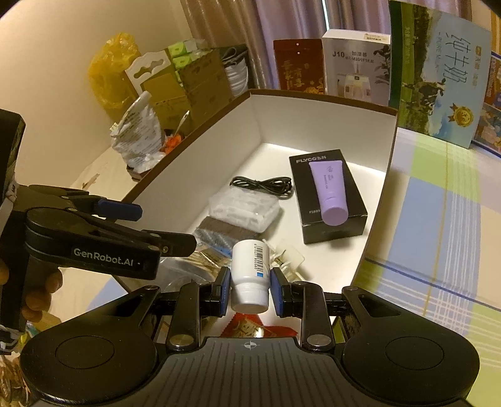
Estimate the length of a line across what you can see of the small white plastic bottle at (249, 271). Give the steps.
Real span ≈ 4.4 cm
Opposite edges: (249, 239), (251, 313)
Apparent span = √((251 - 249)² + (313 - 239)²) = 74 px
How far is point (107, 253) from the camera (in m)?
0.103
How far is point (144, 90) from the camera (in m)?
0.930
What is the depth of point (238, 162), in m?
0.393
